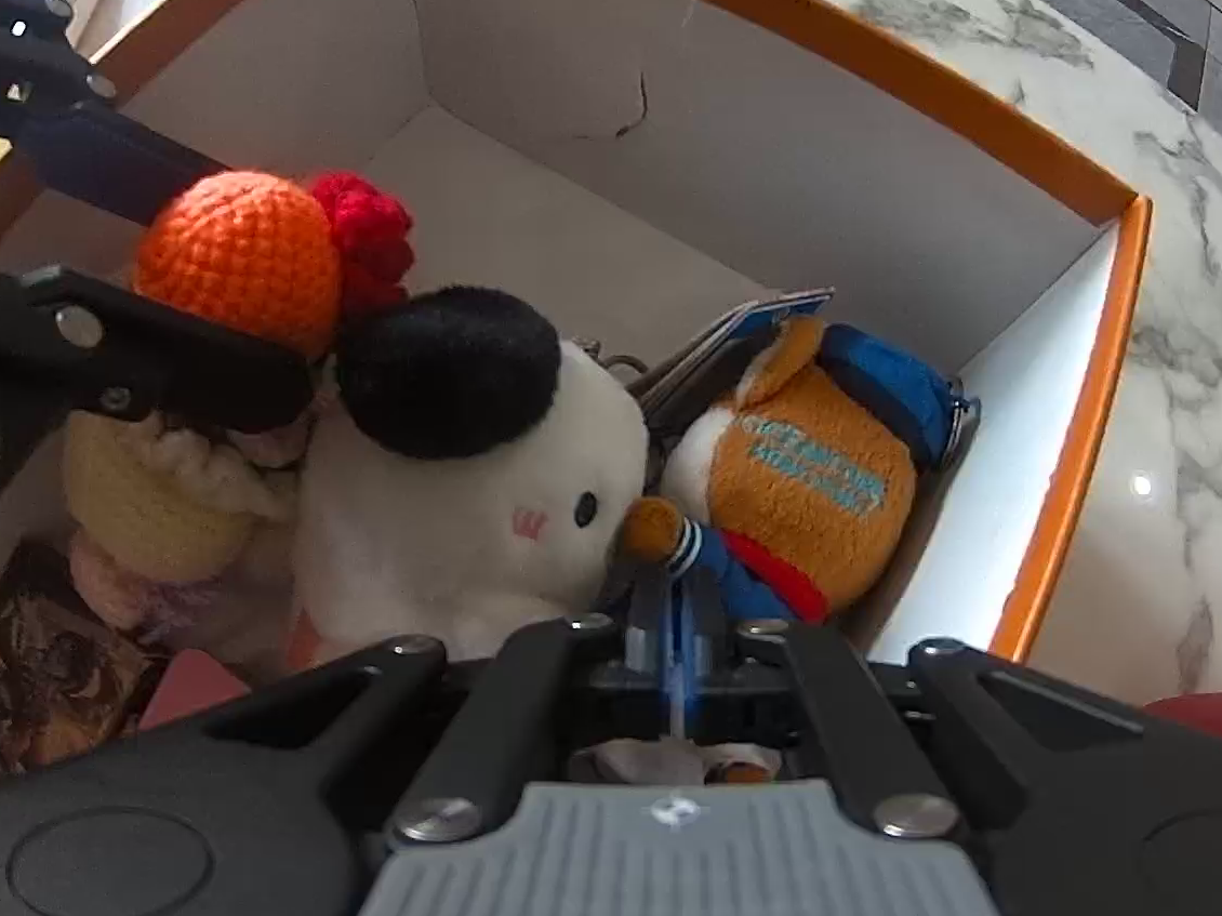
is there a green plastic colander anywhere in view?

No, no colander.

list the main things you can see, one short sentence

A white box with an orange rim on a marbled surface, holding a white plush with a black ear, a brown plush in blue and red, and orange, red and yellow knitted items, with black and grey gripper parts in front.

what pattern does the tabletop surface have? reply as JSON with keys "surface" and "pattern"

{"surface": "tabletop", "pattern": "grey marble veining on white"}

How wide does the hand have to open to take the black ear at x=450, y=372 in centimetres? Tell me briefly.

Looks like 3.8 centimeters.

